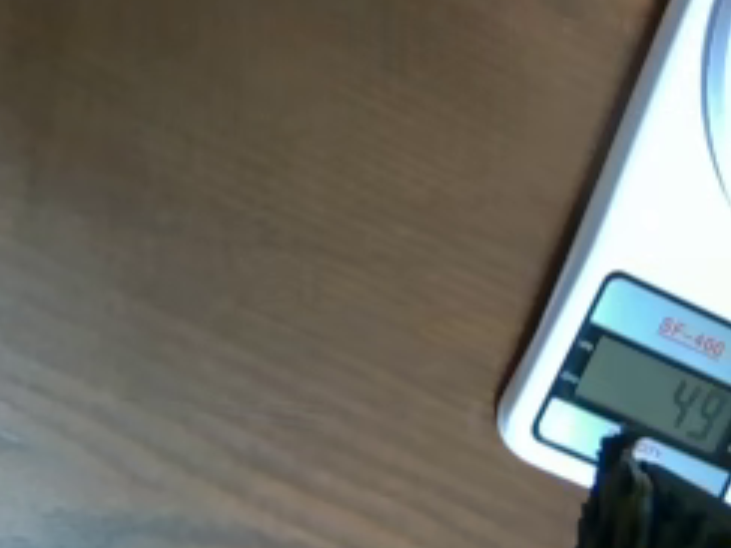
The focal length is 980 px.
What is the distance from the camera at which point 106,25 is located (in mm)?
265

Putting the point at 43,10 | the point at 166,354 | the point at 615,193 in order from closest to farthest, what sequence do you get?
1. the point at 43,10
2. the point at 166,354
3. the point at 615,193

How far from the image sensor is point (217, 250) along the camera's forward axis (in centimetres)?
28.3

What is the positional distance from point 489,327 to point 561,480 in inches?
2.11

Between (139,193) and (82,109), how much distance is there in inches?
1.14

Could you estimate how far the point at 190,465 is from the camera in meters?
0.28

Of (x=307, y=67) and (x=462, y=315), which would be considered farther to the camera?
(x=462, y=315)

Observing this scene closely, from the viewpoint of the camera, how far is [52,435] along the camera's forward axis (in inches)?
10.60

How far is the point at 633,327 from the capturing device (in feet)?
1.02

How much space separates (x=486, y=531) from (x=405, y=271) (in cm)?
8.4

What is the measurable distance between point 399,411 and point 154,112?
116 mm

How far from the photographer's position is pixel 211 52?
0.908ft

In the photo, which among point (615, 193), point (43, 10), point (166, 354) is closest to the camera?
point (43, 10)

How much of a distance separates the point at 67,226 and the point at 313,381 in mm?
86

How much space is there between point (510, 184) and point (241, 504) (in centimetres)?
12.7

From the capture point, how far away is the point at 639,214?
1.000 ft

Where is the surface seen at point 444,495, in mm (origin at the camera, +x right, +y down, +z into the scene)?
(21, 66, 315)

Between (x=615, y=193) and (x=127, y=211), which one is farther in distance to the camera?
(x=615, y=193)

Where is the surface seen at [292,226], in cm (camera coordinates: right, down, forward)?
(-2.2, -1.4, 29.0)

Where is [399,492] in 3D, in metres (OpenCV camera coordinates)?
(0.008, 0.065, 0.309)

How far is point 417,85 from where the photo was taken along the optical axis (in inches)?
11.85

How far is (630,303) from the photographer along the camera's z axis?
1.011 ft
